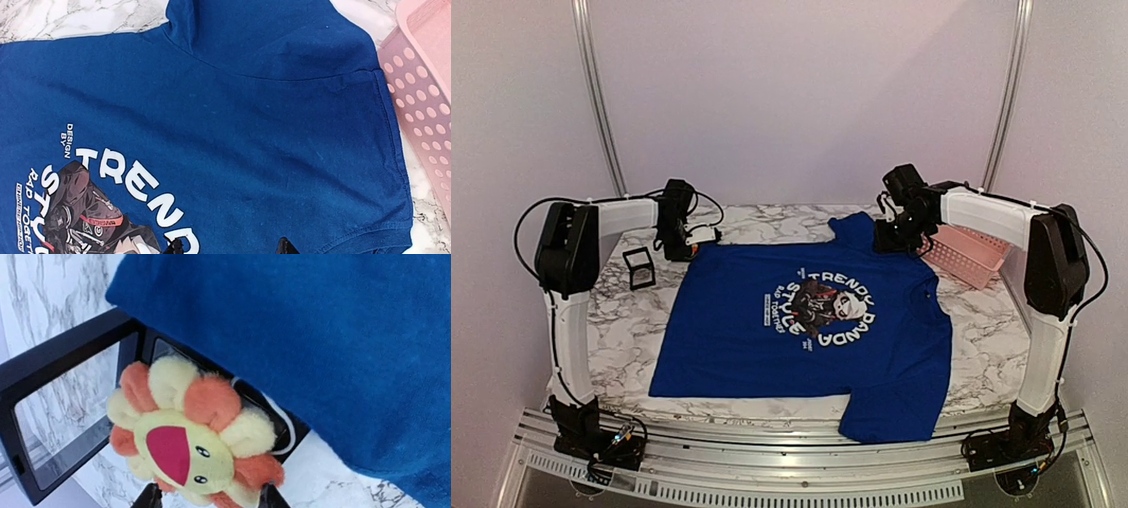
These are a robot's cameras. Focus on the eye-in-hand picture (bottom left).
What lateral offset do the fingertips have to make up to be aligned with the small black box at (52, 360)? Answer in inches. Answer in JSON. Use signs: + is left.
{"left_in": 1.8}

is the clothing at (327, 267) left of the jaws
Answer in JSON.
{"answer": false}

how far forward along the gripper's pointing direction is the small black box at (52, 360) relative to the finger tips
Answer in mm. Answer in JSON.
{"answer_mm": 9}

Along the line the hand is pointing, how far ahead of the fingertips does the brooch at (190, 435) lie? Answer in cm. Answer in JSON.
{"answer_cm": 0.8}

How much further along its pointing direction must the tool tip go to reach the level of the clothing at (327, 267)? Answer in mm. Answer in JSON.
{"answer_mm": 11}

